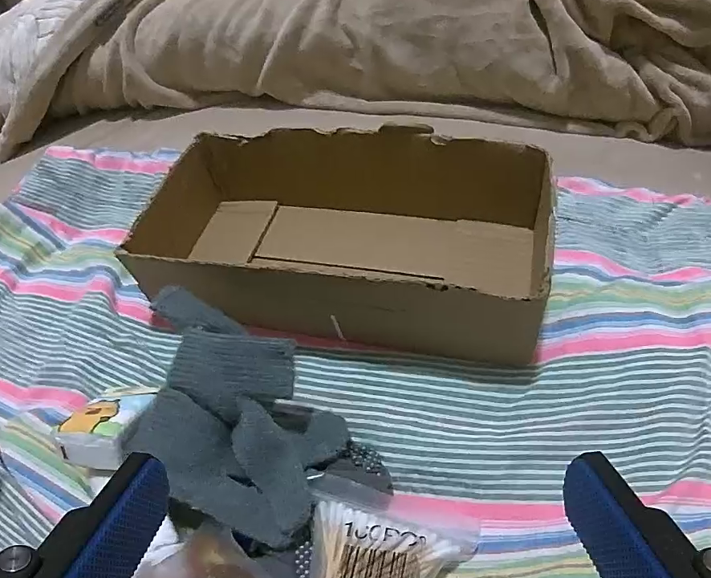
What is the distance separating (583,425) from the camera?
0.762 ft

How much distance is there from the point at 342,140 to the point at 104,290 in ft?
0.68

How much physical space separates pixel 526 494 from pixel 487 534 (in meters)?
0.03

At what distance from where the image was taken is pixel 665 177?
0.42 meters

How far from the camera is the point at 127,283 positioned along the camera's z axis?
0.36m

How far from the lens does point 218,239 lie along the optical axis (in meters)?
0.37

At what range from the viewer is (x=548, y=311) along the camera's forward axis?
0.28 metres

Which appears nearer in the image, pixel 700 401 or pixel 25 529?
pixel 25 529

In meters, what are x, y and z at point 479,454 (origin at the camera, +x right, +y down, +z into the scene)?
(0.063, 0.084, 0.237)

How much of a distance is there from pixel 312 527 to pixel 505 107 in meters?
0.46

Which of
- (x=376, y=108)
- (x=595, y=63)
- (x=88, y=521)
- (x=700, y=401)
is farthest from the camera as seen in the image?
(x=376, y=108)

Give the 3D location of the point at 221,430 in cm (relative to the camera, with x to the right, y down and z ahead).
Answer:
(-6.5, 6.8, 22.7)

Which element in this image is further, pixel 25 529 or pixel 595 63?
pixel 595 63

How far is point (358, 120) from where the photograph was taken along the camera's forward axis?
0.53m

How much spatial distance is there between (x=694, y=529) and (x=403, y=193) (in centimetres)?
27.8

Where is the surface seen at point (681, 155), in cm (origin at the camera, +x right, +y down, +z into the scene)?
(35.4, -15.1, 44.1)

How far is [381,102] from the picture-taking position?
1.736 ft

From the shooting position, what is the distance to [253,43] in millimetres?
515

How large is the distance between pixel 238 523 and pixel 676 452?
8.79 inches

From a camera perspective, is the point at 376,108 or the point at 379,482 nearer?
the point at 379,482

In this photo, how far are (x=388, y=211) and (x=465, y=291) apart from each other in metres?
0.15

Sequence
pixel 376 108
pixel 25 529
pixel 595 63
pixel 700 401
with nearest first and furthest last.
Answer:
pixel 25 529 < pixel 700 401 < pixel 595 63 < pixel 376 108

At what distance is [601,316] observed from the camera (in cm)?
26.9
